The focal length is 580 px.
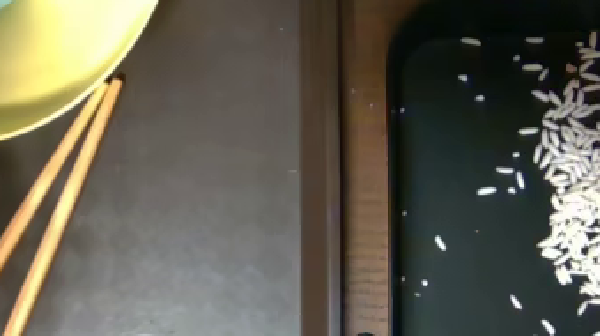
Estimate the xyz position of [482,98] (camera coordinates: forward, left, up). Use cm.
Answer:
(23.0, -6.6, 2.6)

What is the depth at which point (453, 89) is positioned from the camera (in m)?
0.230

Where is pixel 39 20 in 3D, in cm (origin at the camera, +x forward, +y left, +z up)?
(23.2, 11.1, 6.4)

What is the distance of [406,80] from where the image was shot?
0.230m

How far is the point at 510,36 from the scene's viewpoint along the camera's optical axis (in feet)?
0.750

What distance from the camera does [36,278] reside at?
23.6cm

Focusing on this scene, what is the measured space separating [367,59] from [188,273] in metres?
0.112

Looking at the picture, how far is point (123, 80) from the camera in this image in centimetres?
23.4

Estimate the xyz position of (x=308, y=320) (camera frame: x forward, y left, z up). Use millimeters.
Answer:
(233, -3, -61)

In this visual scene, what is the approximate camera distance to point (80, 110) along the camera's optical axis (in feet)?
0.768

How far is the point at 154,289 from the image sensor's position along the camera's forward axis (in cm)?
23.5

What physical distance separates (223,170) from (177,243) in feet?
0.118

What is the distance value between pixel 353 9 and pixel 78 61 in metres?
0.113

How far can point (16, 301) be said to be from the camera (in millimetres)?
237

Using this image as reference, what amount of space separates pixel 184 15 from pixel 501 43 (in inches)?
4.80

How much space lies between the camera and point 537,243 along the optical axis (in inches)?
9.06

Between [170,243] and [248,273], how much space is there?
0.035 m

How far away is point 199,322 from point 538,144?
5.83 inches
